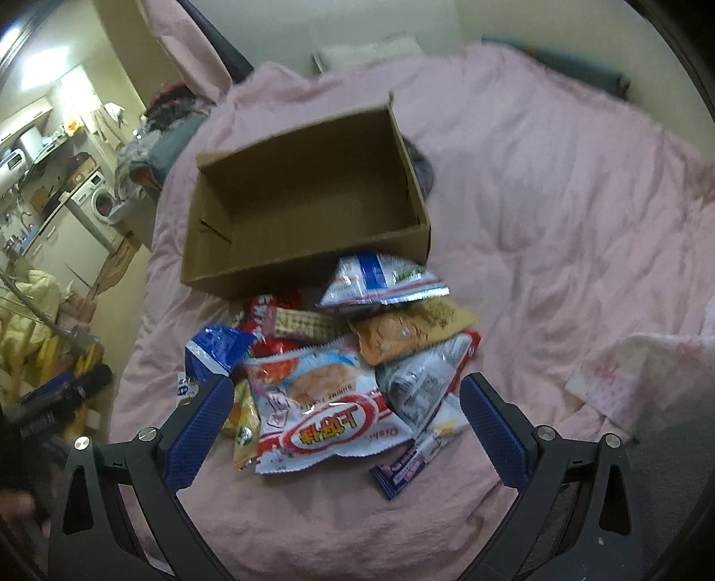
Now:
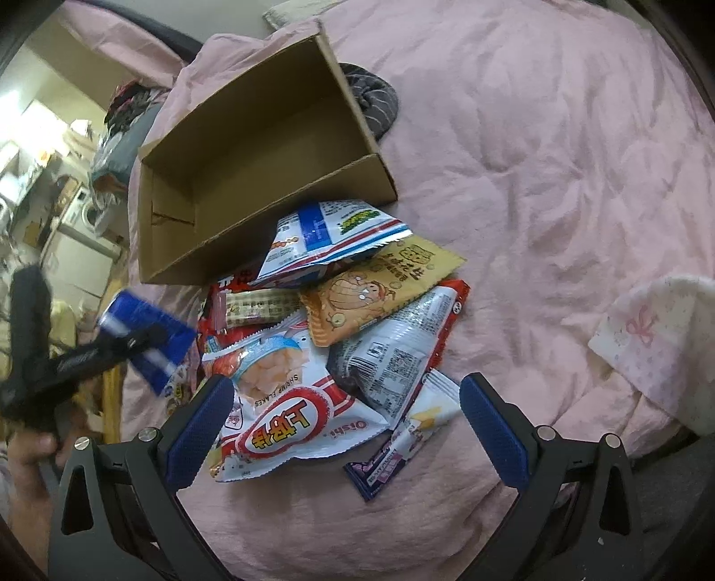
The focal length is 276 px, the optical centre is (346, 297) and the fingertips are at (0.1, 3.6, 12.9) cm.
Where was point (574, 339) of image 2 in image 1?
[554, 384]
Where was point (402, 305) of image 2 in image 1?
[432, 344]
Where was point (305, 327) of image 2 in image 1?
[356, 349]
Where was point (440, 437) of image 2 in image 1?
[453, 445]
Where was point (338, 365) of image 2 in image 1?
[380, 382]
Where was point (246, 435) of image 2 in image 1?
[291, 432]
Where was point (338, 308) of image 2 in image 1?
[385, 338]
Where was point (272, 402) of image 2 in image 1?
[321, 405]
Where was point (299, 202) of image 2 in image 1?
[359, 249]
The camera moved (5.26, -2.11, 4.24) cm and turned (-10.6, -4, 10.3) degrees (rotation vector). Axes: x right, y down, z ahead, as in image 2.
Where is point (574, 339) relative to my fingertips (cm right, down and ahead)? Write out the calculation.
Match in image 1: (554, 384)
Lens distortion: too large to triangulate
Depth by eye ≈ 13.7 cm
Right of the camera ≈ 15.4 cm
Down from the camera ≈ 2.8 cm
From the fingertips = (right, down, depth) − fingertips = (15.4, 2.8, 13.7) − (0.1, 3.6, 12.9) = (15.3, -0.8, 0.8) cm
Would closing now pinch that exact spot? no
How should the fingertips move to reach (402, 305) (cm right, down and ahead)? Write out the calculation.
Match in image 1: (432, 344)
Lens distortion: too large to triangulate
Depth by eye ≈ 16.6 cm
Right of the camera = (x − centre x) × depth ÷ focal length = (402 − 346) × 16.6 ÷ 276 = 3.4 cm
Down from the camera = (y − centre y) × depth ÷ focal length = (305 − 297) × 16.6 ÷ 276 = 0.5 cm
From the fingertips = (right, down, depth) − fingertips = (3.4, 0.5, 16.6) − (0.1, 3.6, 12.9) = (3.3, -3.1, 3.7) cm
Would closing now pinch that exact spot? no
